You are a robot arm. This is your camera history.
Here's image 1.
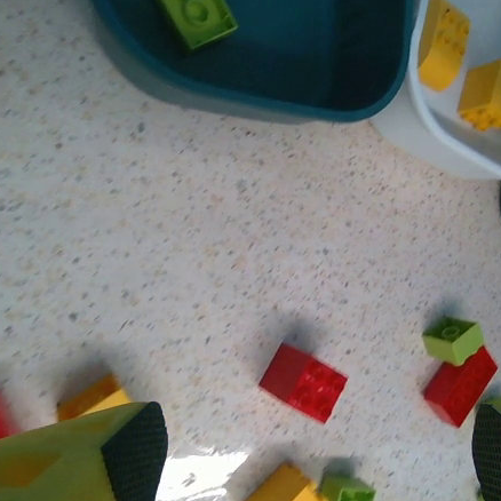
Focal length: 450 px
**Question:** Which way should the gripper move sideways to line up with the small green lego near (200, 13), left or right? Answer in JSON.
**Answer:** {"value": "left"}

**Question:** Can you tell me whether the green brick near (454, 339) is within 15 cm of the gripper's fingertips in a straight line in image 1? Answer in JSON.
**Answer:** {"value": false}

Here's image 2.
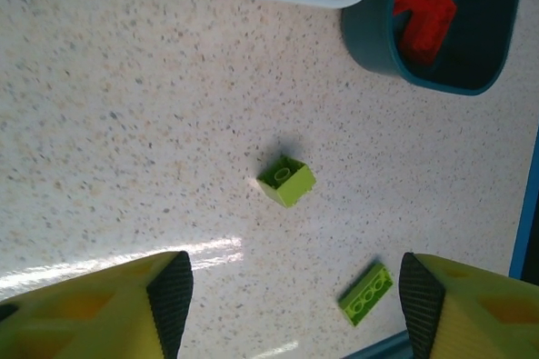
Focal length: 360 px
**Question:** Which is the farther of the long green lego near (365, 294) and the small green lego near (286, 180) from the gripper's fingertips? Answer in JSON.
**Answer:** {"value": "long green lego"}

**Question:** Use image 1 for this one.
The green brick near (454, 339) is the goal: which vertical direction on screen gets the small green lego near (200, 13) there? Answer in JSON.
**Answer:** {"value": "down"}

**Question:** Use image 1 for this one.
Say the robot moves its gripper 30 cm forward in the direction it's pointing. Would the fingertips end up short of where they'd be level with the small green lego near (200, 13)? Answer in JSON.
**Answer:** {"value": false}

